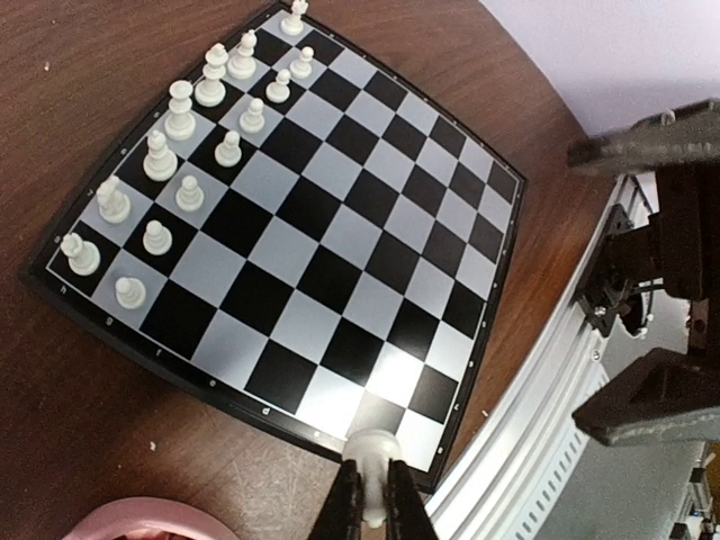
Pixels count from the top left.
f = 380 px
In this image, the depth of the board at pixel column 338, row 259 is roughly 8.8 inches.
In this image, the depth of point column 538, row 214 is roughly 13.7 inches.
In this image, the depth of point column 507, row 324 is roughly 11.7 inches.
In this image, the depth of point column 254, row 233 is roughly 8.1 inches.
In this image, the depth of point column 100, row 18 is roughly 7.7 inches.
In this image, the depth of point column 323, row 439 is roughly 7.8 inches.
